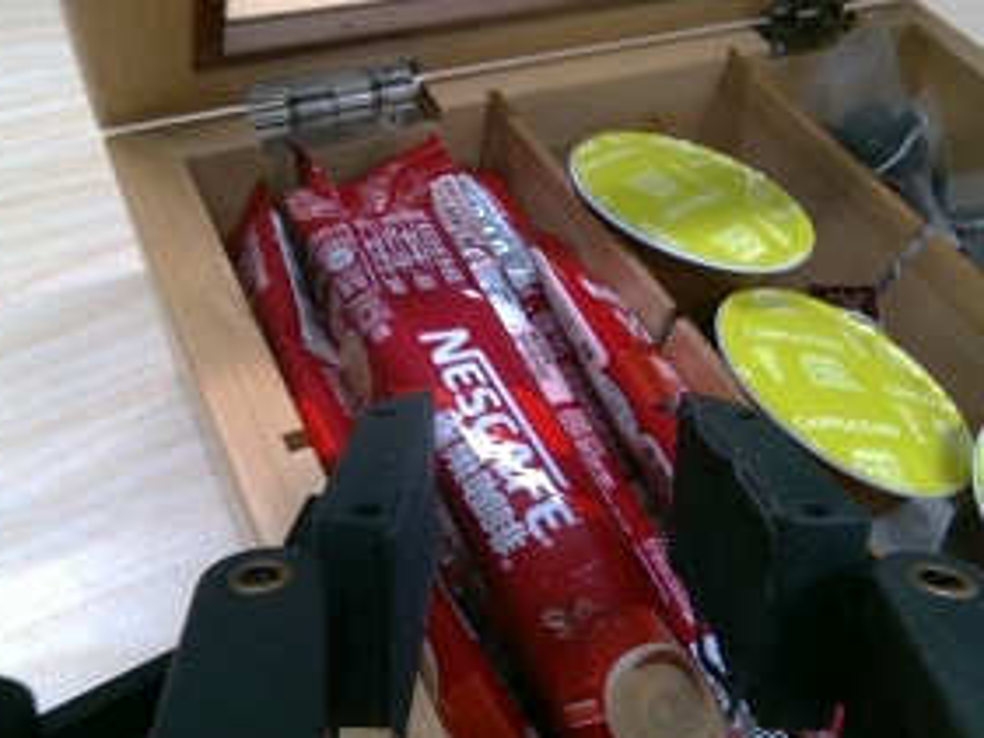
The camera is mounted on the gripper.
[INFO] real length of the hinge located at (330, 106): 35 mm
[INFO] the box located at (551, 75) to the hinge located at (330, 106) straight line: 52 mm
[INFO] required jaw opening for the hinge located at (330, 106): 13 mm
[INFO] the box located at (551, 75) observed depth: 173 mm
